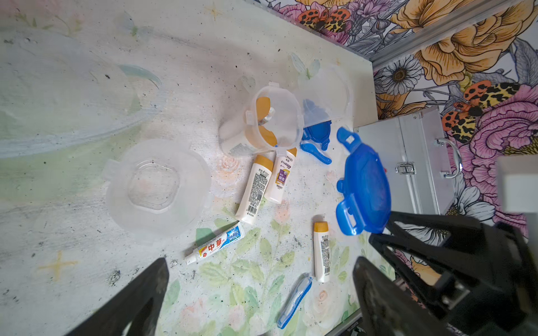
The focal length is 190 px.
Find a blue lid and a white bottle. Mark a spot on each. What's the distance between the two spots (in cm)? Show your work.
Blue lid: at (363, 186), depth ≈ 18.4 cm
White bottle: at (262, 167), depth ≈ 35.5 cm
Offset across the image ≈ 10.0 cm
Depth offset = 35.5 − 18.4 = 17.1 cm
Straight-line distance = √(offset across the image² + depth offset²) = √(10.0² + 17.1²) = 19.8 cm
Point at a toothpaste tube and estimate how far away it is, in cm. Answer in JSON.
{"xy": [228, 237], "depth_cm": 32.0}
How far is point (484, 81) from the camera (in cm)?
49.5
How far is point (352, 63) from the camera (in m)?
0.606
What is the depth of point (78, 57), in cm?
24.4
